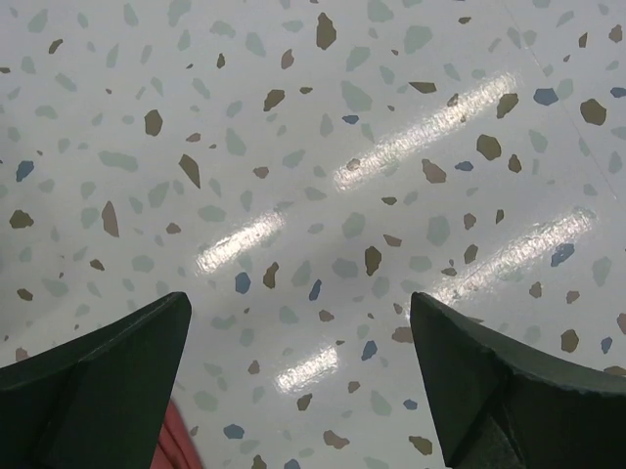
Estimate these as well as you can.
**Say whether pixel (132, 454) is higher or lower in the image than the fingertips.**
Pixel (132, 454) is lower in the image.

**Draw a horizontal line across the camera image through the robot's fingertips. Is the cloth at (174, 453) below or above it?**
The cloth at (174, 453) appears below the robot's fingertips in the camera image.

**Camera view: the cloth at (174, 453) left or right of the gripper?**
Left, no doubt.

